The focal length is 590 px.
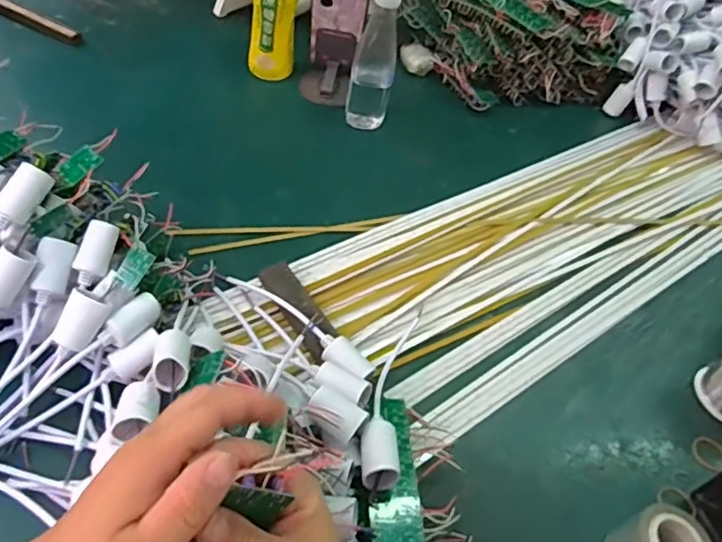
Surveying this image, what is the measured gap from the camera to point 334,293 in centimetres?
61.0

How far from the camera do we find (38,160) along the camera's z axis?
0.48m

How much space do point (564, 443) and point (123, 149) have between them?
0.56 m

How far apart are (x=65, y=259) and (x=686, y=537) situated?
20.39 inches

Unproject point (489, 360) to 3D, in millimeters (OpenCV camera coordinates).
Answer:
(126, 87, 600)

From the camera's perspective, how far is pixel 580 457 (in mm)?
554

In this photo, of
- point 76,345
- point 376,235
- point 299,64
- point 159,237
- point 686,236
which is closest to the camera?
point 76,345

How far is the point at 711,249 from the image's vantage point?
0.76 meters

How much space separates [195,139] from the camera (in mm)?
727

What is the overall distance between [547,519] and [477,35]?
658mm

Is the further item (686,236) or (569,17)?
(569,17)

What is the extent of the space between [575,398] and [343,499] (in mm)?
279

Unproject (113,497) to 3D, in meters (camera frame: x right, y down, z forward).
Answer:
(-0.109, 0.099, 0.259)

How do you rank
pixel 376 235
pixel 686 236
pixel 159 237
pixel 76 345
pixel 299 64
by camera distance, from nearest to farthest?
pixel 76 345
pixel 159 237
pixel 376 235
pixel 686 236
pixel 299 64

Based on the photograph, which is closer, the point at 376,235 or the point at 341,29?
the point at 376,235

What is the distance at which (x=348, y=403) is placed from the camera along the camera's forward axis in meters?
0.47

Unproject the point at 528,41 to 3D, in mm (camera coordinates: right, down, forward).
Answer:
(236, -327, 832)

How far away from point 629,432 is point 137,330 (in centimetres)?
45.6

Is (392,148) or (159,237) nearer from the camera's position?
(159,237)

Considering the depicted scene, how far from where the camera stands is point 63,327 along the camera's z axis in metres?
0.46

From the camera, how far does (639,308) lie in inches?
26.70

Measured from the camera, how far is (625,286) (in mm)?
692

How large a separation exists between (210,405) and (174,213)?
1.232 ft
